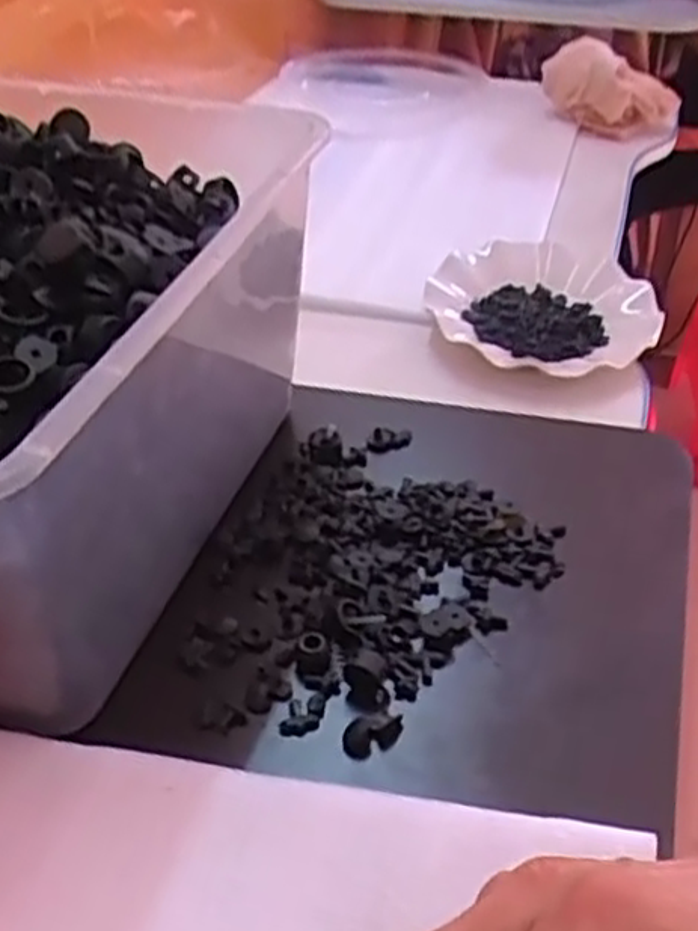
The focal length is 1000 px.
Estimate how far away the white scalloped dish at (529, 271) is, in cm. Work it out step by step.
Edges: (424, 289), (663, 325)
Real size ≈ 19.4 cm
Size in the image = √((663 − 424)² + (325 − 289)²) = 242 px
Depth = focal length × real size ÷ size in the image = 1000 × 19.4 ÷ 242 = 80.2 cm
